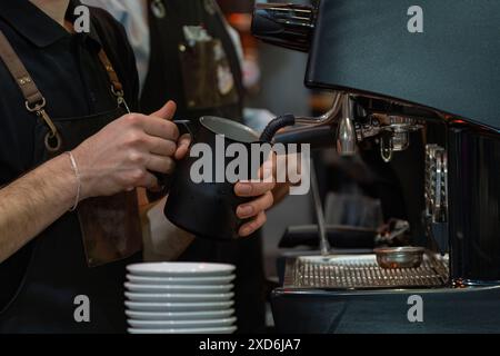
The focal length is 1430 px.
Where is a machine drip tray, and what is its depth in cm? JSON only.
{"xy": [362, 273], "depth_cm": 187.3}
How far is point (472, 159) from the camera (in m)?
1.647
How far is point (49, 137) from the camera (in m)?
1.845
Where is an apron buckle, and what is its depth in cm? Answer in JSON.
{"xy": [52, 129], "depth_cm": 184.4}
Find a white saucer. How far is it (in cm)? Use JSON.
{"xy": [180, 269], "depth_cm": 172.6}
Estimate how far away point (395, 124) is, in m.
1.726
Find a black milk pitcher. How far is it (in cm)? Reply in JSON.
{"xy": [213, 193], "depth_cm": 169.8}
